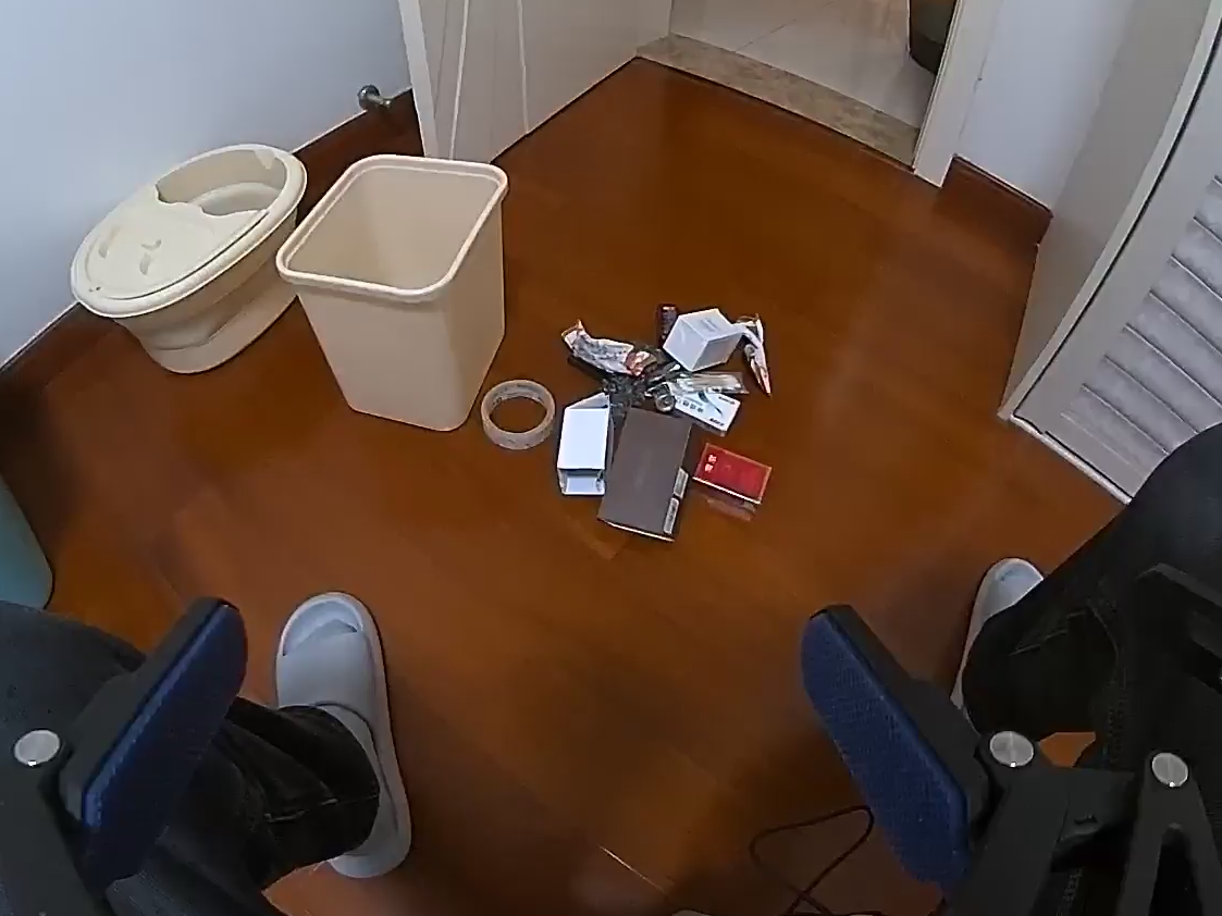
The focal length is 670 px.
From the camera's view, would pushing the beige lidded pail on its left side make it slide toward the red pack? Yes
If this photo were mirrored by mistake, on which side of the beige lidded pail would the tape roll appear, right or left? Left
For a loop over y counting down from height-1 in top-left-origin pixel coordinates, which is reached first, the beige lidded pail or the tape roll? The tape roll
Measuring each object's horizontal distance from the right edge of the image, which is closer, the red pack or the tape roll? The red pack
